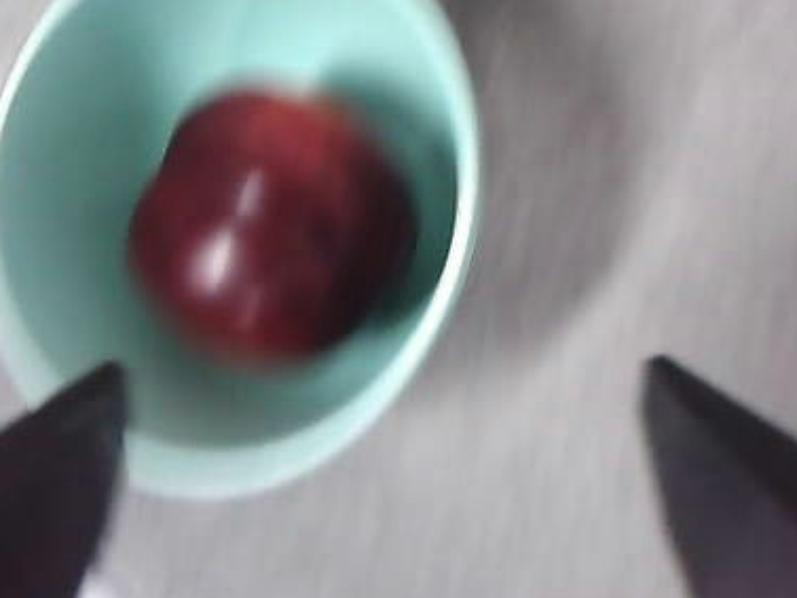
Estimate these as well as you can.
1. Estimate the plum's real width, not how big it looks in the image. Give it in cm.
5.5 centimetres
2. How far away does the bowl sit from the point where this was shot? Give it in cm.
22.5 centimetres
